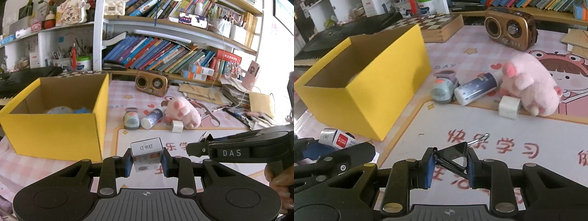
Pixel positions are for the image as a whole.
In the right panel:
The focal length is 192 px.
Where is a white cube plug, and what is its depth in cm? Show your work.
Location: (509, 106)
Endpoints: (498, 104), (518, 109)
Apparent size = √((518 - 498)² + (109 - 104)²) = 21 px
True size ≈ 3.1 cm
Distance from the camera = focal length × true size / apparent size = 192 × 3.1 / 21 = 28.3 cm
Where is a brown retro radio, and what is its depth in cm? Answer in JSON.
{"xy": [511, 28], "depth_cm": 40.2}
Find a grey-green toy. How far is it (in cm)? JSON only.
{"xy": [443, 88], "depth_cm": 32.8}
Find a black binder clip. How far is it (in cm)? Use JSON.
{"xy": [456, 158], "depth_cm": 12.9}
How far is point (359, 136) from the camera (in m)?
0.332
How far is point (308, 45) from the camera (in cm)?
103.8
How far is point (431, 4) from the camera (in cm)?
70.4
